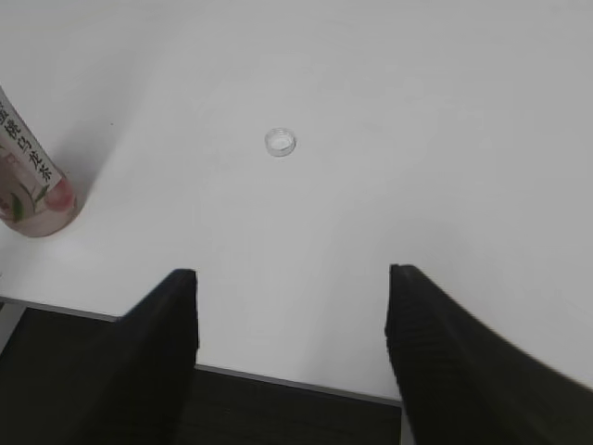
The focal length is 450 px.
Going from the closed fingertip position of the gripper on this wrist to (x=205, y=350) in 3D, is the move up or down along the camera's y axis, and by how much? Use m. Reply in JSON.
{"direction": "down", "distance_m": 0.087}

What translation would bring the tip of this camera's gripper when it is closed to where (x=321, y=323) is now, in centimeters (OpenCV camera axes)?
(2.0, 6.8, 24.0)

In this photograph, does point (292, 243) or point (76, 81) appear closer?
point (292, 243)

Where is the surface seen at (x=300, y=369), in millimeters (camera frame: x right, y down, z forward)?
(1, 123, 342)

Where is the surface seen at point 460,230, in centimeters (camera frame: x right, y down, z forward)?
(14.3, 2.2, 40.4)

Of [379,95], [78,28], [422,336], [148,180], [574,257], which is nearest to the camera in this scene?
[422,336]

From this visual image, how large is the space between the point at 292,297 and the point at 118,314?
142 millimetres

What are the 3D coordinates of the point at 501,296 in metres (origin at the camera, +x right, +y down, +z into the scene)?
(0.163, 0.073, 0.368)

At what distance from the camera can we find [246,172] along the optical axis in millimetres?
450

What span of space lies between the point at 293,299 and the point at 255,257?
0.170 feet

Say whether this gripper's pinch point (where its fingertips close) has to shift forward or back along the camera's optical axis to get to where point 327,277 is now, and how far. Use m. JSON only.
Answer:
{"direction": "forward", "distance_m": 0.261}

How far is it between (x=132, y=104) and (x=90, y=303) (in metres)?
0.24

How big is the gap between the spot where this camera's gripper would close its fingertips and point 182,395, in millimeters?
35

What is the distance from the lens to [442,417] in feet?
0.28

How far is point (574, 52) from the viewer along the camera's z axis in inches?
21.07

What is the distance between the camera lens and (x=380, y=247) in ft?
1.30

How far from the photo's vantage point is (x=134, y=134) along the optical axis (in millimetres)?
484

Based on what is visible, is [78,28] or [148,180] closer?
[148,180]

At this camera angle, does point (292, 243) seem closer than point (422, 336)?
No

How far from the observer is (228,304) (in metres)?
0.37

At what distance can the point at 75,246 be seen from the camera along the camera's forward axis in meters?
0.41

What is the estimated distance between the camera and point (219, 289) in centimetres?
38.0

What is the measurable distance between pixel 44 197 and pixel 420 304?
38.3cm

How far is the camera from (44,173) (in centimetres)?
38.6

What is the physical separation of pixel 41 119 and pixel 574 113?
57.0cm

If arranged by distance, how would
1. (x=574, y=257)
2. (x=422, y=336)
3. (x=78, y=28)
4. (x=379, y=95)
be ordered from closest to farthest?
1. (x=422, y=336)
2. (x=574, y=257)
3. (x=379, y=95)
4. (x=78, y=28)

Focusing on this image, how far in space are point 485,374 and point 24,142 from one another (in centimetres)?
38.3
